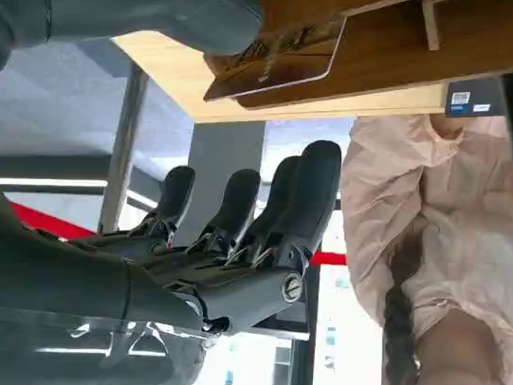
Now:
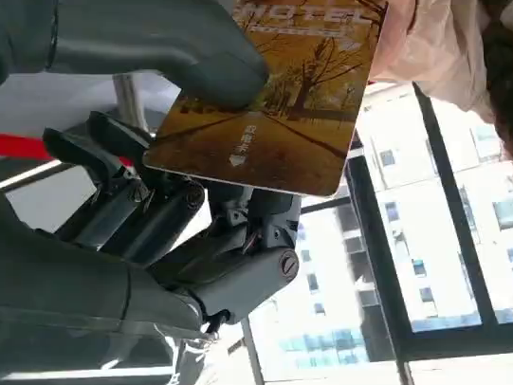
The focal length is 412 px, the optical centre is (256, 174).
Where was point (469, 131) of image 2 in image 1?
hidden
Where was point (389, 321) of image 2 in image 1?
out of view
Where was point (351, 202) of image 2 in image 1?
hidden
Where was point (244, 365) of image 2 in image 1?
out of view
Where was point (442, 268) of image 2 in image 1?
out of view
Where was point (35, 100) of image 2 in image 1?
[34, 122]
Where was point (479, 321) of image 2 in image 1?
out of view
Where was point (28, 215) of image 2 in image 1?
out of view
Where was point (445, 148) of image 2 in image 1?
hidden
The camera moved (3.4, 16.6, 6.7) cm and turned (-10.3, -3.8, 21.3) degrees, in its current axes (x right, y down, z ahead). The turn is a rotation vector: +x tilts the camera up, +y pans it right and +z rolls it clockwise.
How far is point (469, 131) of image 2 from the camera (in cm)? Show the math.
Match in image 1: hidden, so can't triangulate
Depth by eye ≈ 267.1 cm
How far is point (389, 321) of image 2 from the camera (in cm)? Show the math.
Match in image 1: out of view, so can't triangulate
Depth by eye ≈ 267.0 cm
